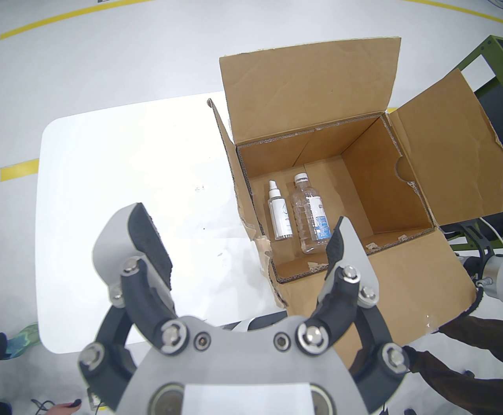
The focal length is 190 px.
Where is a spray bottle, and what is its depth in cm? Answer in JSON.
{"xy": [279, 212], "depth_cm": 41.6}
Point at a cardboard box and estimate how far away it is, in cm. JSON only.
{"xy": [393, 283], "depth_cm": 25.9}
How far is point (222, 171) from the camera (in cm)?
47.7
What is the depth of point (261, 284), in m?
0.424
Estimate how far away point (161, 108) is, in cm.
50.6
